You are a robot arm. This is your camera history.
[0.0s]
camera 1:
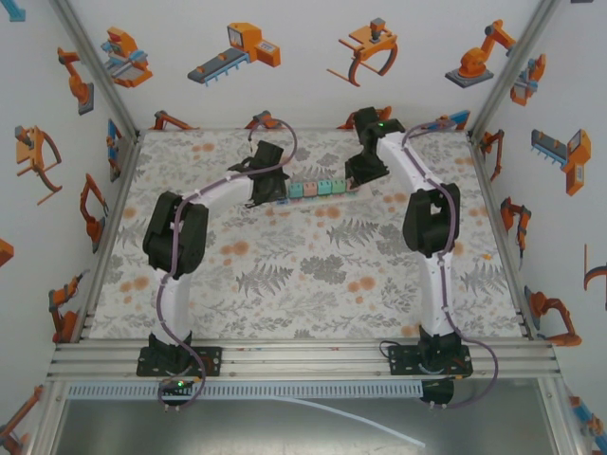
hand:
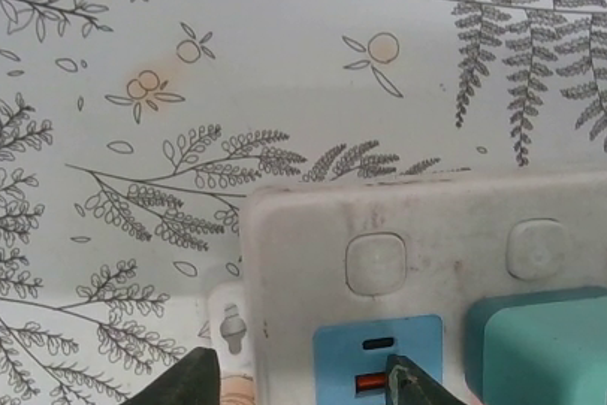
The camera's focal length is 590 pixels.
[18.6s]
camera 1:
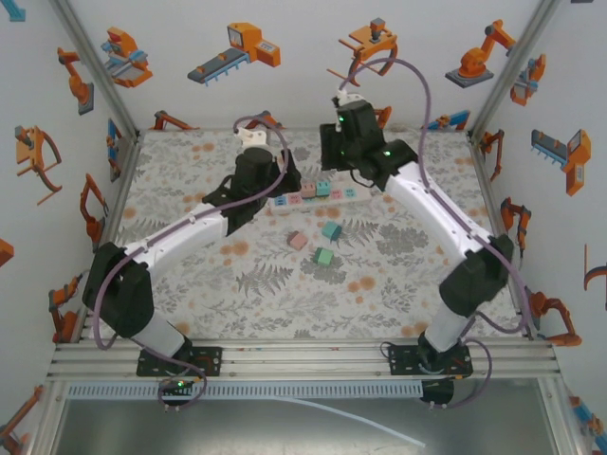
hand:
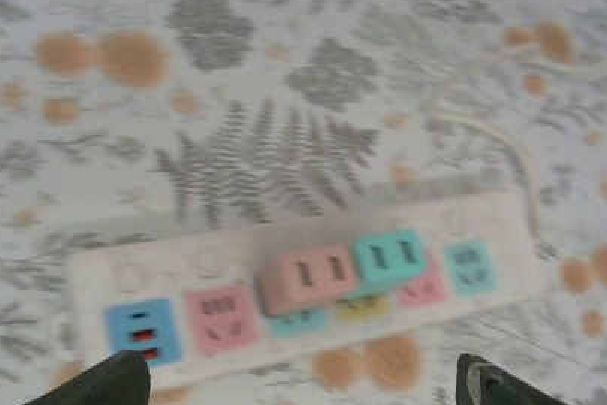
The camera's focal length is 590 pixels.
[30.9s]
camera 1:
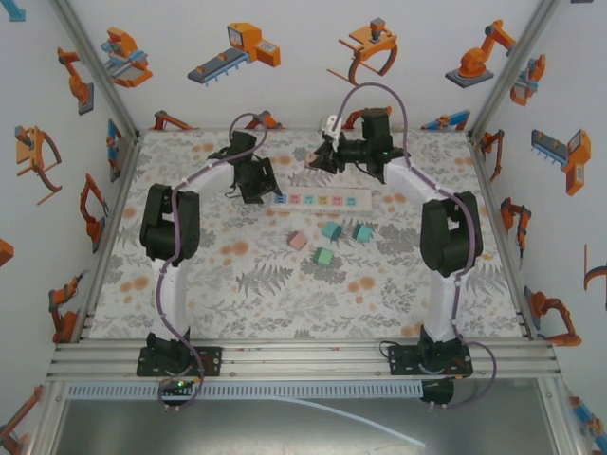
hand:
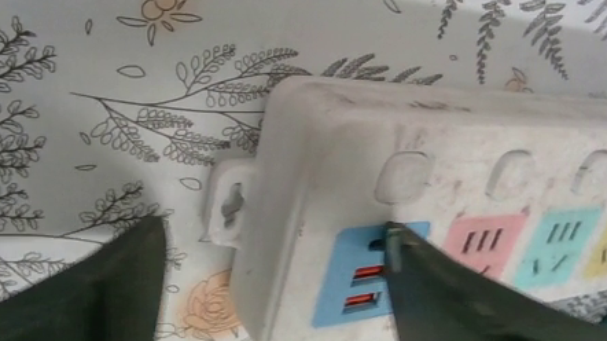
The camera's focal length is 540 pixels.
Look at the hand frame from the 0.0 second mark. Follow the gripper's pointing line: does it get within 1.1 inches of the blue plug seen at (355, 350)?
yes
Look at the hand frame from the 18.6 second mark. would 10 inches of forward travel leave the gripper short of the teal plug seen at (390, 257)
no
